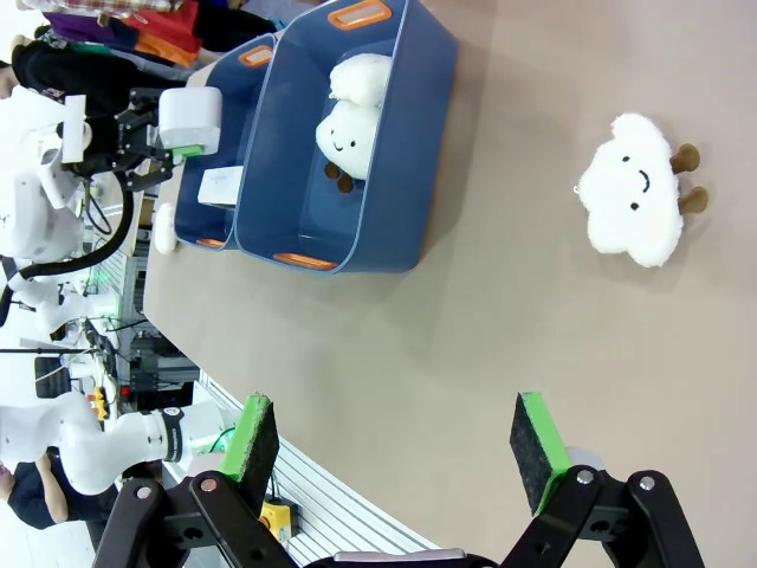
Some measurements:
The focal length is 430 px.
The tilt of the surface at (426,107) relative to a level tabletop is 85°.
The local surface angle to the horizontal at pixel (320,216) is 1°.
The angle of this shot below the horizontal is 48°.
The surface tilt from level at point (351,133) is 13°.
